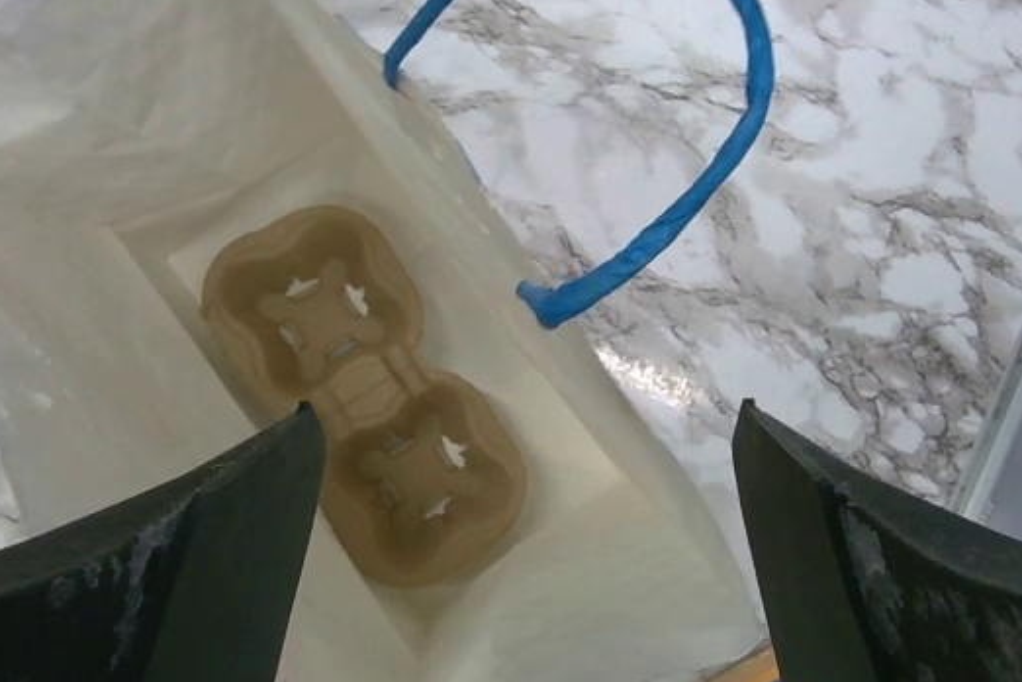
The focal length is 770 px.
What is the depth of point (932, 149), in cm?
49.6
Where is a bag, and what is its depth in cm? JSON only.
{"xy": [153, 95], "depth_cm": 28.1}
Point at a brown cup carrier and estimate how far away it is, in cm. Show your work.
Location: (310, 296)
Edges: (267, 228), (471, 563)
Apparent size = √((471 - 267)² + (563 - 228)²) = 392 px
Real size ≈ 21.6 cm
Depth = focal length · real size / apparent size = 770 · 21.6 / 392 = 42.4 cm
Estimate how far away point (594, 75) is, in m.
0.489
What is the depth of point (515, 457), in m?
0.432
